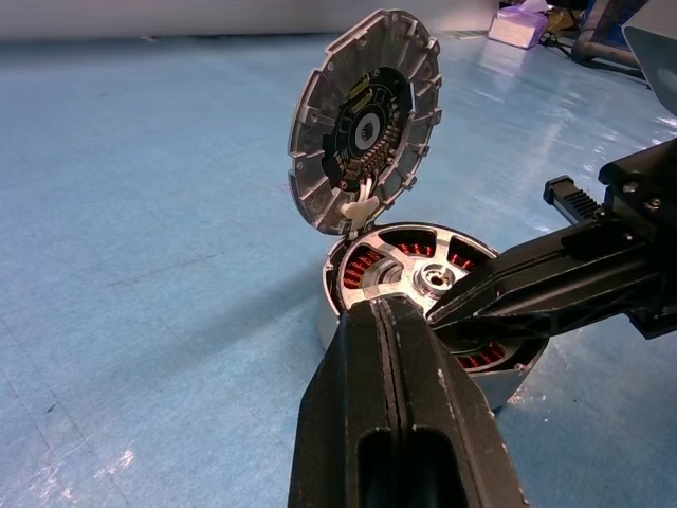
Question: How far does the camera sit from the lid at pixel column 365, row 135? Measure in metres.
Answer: The lid at pixel column 365, row 135 sits about 0.173 metres away.

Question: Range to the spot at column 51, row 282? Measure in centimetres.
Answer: Maybe 19.0 centimetres.

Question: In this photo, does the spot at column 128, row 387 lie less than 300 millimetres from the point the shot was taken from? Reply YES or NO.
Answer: YES

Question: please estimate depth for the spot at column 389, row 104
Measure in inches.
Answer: Maybe 6.8 inches.

